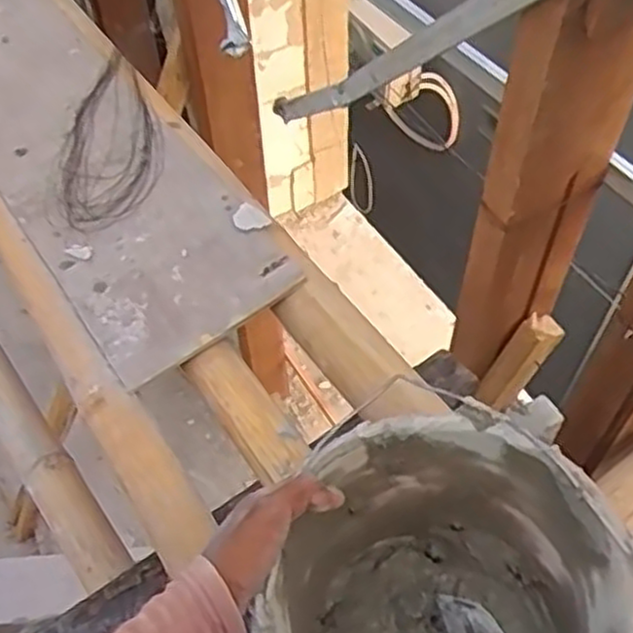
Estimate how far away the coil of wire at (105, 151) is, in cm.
94.7
